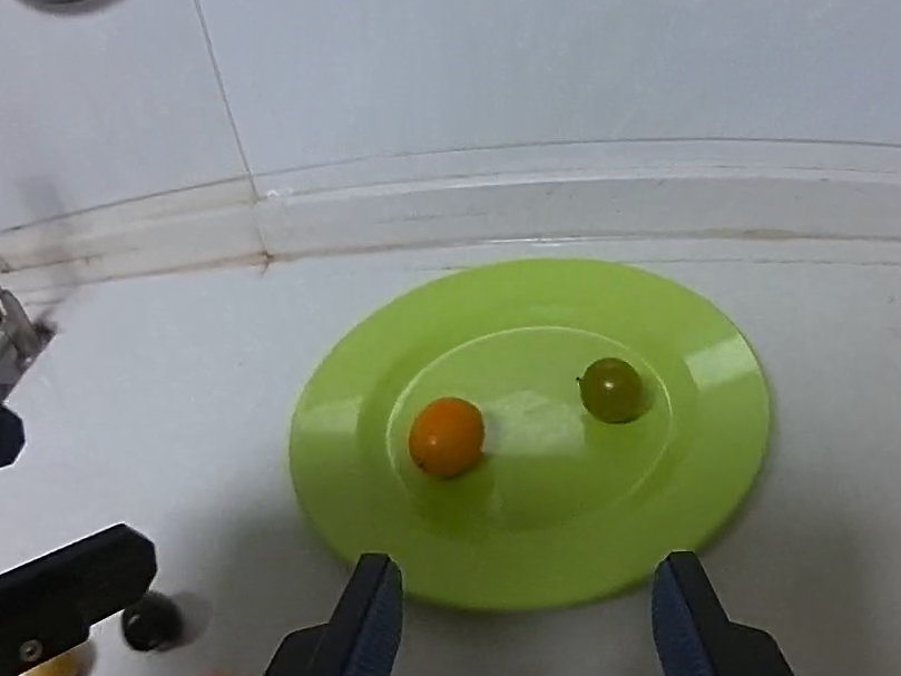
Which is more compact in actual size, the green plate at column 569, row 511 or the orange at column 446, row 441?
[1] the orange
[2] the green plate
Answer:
[1] the orange
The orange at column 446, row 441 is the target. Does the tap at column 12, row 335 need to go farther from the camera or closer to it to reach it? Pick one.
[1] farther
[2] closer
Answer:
[2] closer
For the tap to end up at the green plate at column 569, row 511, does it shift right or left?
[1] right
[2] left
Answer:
[1] right
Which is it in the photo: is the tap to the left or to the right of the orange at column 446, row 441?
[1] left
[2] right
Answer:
[1] left
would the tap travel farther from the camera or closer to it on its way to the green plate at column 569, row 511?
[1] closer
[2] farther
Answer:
[1] closer
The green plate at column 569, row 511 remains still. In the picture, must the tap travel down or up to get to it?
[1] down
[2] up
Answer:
[1] down
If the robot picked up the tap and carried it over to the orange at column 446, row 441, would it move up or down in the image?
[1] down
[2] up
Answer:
[1] down
